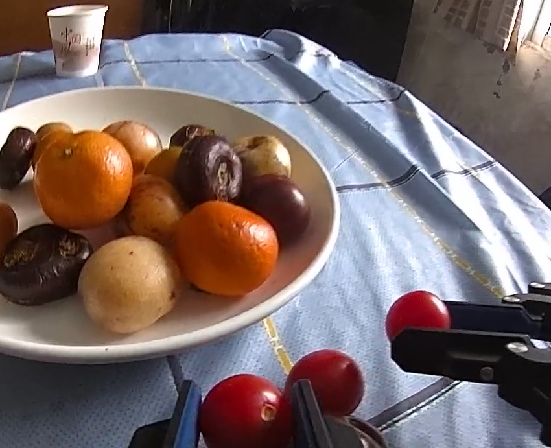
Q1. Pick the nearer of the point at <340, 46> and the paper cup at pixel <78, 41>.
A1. the paper cup at pixel <78, 41>

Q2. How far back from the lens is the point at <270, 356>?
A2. 177mm

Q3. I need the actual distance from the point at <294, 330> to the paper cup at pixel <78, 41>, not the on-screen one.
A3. 410mm

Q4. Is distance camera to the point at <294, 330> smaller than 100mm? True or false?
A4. false

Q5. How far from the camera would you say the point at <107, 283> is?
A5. 142mm

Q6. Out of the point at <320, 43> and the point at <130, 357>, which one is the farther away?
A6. the point at <320, 43>

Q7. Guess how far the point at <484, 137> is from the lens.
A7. 1409mm

